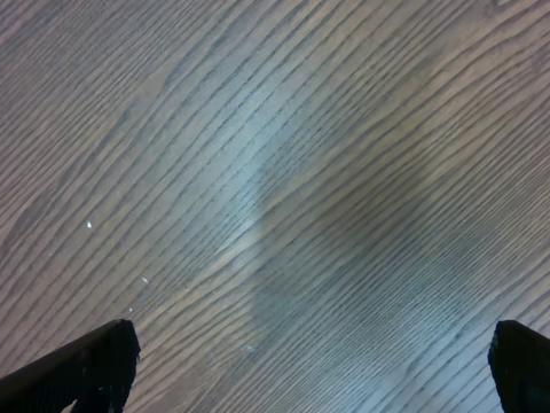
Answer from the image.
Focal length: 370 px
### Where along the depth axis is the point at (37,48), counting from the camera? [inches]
10.8

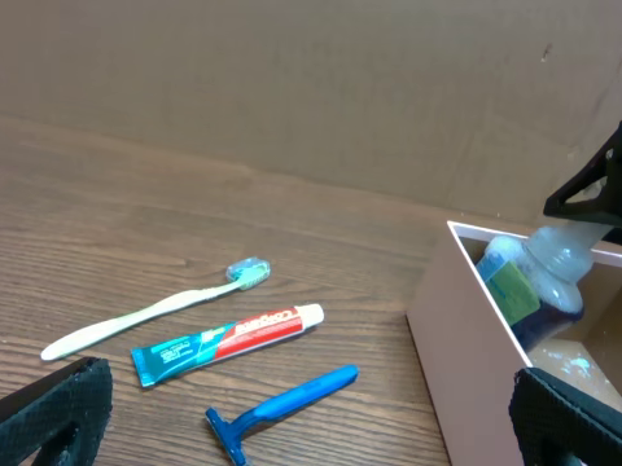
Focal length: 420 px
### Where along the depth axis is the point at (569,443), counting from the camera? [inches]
2.9

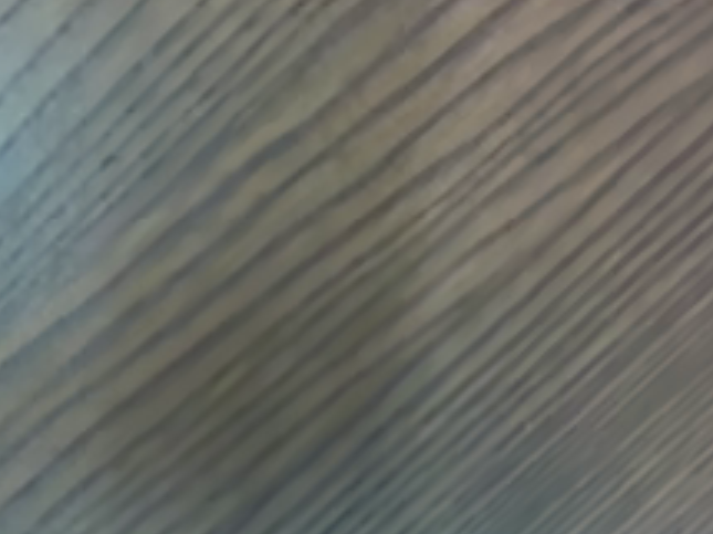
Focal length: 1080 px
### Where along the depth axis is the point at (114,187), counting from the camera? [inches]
10.3

